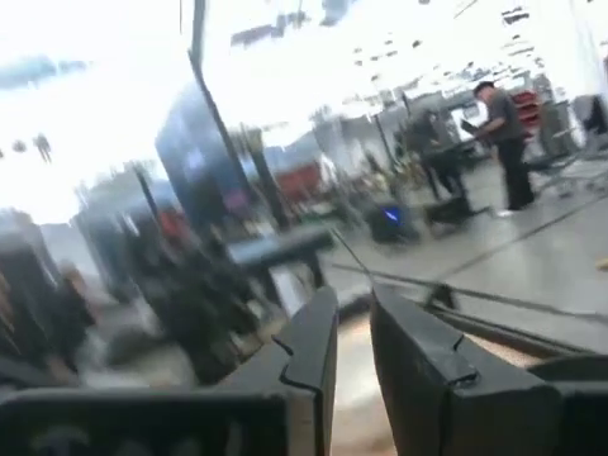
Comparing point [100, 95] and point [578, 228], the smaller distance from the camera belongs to point [578, 228].
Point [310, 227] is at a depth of 1.38 metres.
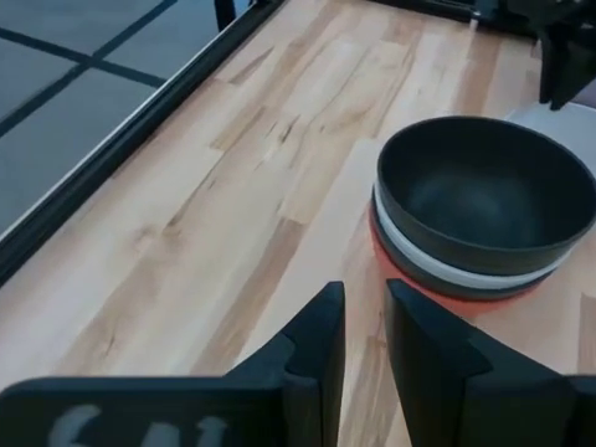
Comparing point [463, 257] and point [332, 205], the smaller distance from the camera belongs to point [463, 257].
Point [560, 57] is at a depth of 0.36 metres.
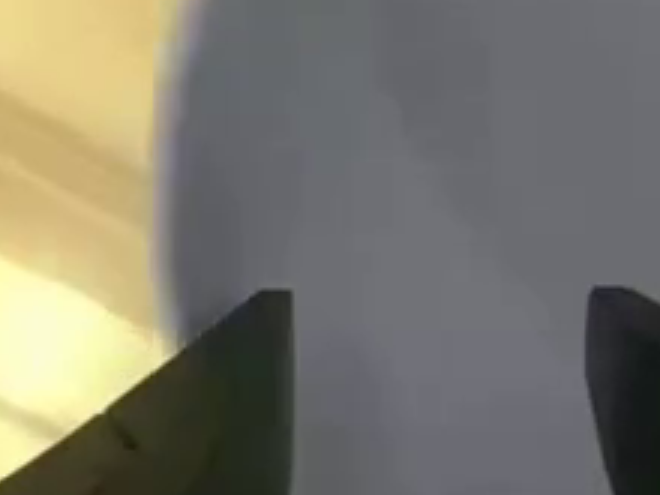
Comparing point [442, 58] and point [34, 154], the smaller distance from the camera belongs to point [442, 58].
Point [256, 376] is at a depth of 0.08 metres.
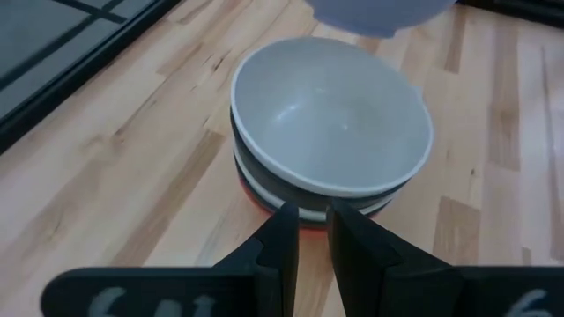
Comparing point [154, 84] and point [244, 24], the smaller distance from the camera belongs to point [154, 84].
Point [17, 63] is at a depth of 1.59 metres.
